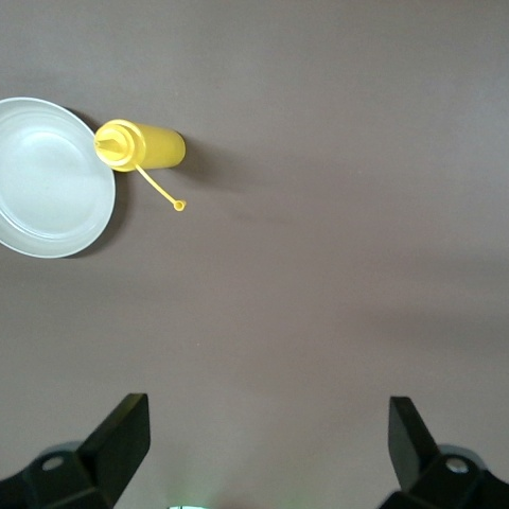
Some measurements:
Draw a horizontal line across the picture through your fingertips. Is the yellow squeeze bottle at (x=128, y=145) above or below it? above
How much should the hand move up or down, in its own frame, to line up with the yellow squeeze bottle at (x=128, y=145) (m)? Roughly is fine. up 0.14 metres
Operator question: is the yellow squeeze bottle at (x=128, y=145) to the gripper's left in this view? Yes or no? yes
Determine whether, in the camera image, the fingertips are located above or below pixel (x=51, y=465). above
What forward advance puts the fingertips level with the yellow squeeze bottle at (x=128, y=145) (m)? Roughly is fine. 0.23 metres
